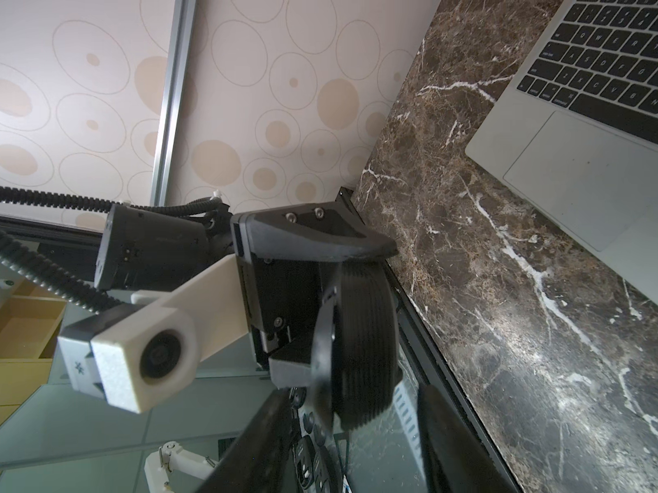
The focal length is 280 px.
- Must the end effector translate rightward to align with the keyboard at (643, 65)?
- yes
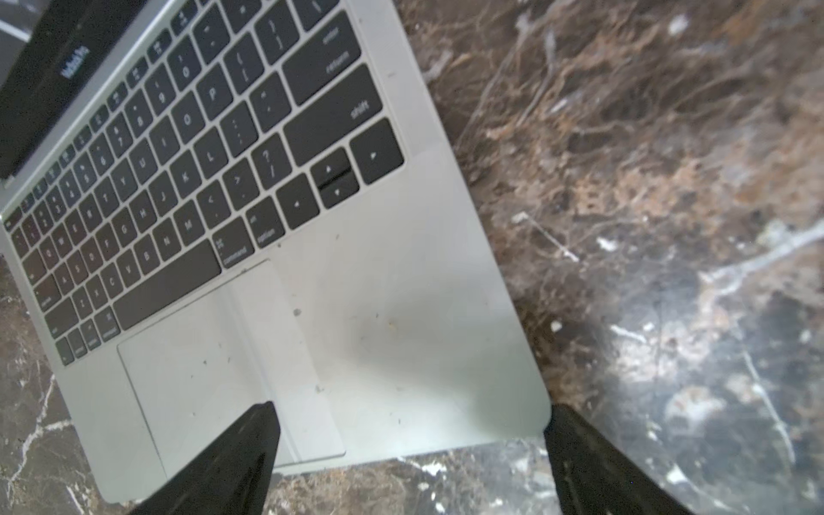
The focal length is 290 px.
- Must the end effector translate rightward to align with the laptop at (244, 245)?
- no
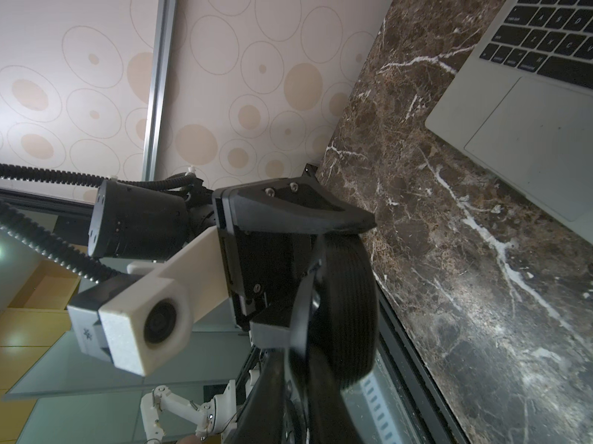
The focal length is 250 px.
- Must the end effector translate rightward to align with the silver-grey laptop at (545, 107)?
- yes
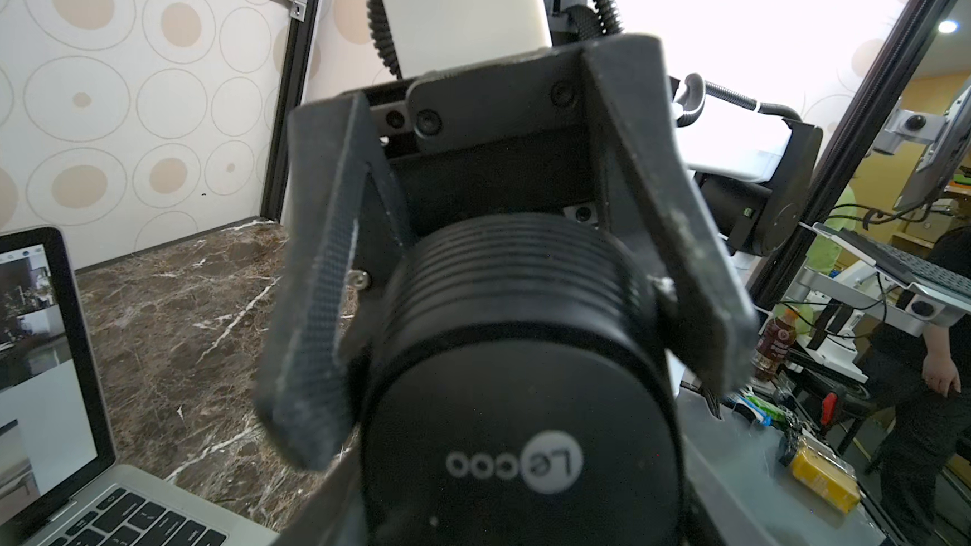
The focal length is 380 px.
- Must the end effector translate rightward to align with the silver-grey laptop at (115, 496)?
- no
